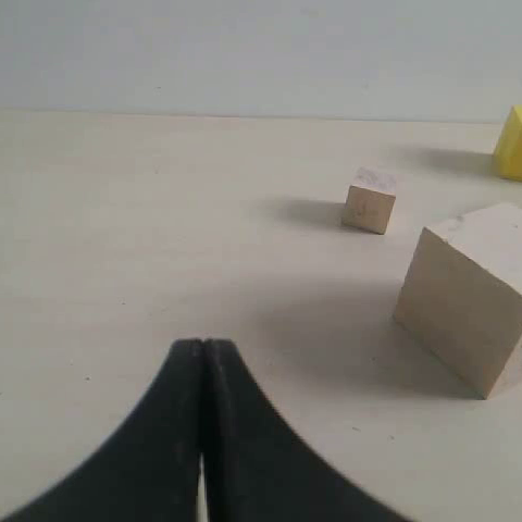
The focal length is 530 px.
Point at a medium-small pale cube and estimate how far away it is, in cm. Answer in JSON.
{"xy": [370, 201], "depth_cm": 46.1}
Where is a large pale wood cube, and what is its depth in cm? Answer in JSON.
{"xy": [476, 294], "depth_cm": 31.6}
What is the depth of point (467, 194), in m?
0.54
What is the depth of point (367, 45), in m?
0.62
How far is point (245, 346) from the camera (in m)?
0.36
